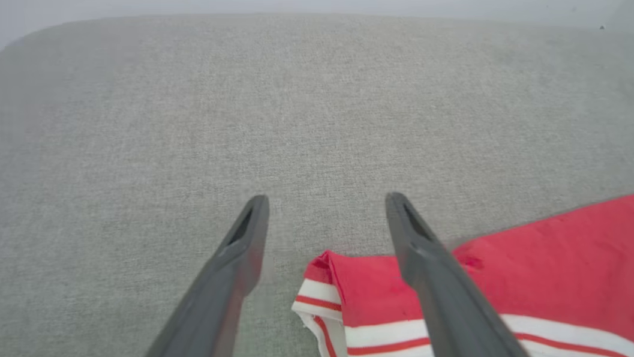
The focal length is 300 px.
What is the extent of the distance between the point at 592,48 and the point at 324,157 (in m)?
0.404

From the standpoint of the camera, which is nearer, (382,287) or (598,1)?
(382,287)

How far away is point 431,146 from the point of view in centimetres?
23.0

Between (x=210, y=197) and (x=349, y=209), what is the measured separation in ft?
0.306

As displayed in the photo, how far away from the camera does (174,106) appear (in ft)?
0.804

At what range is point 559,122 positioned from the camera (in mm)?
253

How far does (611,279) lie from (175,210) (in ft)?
0.922

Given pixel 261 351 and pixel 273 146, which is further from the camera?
pixel 273 146

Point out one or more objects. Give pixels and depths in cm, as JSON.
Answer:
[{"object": "garment", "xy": [576, 262], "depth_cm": 17.9}]

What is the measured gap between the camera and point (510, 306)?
0.164m

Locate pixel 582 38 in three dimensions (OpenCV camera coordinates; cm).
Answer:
(36.0, -18.9, 35.8)

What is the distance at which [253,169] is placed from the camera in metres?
0.213

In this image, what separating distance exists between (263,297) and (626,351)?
0.668 feet

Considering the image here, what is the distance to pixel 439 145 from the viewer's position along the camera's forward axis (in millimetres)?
231

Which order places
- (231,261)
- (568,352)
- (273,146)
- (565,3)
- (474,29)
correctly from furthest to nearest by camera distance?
(565,3) > (474,29) > (273,146) > (568,352) > (231,261)

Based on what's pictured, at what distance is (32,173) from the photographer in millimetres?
212

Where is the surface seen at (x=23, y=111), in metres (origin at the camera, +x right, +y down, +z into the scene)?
(-0.252, -0.057, 0.246)

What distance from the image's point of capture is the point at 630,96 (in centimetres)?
28.5
